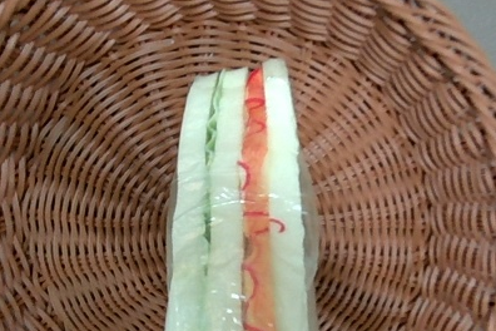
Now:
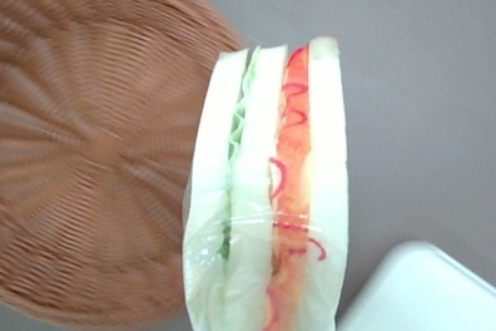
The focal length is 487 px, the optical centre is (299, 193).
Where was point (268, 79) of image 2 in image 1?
moved
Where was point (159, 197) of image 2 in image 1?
hidden
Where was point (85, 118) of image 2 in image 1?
hidden
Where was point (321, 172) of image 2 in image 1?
moved
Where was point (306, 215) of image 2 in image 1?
moved
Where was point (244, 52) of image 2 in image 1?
moved
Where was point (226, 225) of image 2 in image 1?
moved
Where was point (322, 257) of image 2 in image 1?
moved
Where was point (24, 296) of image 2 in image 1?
out of view
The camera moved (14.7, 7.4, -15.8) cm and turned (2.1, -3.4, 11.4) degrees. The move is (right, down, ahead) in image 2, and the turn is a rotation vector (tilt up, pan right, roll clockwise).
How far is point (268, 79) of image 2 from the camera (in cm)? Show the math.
In image 1: it moved, so can't triangulate
Depth ≈ 16.1 cm
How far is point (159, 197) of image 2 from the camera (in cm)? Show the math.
In image 1: hidden, so can't triangulate
Depth ≈ 42.4 cm
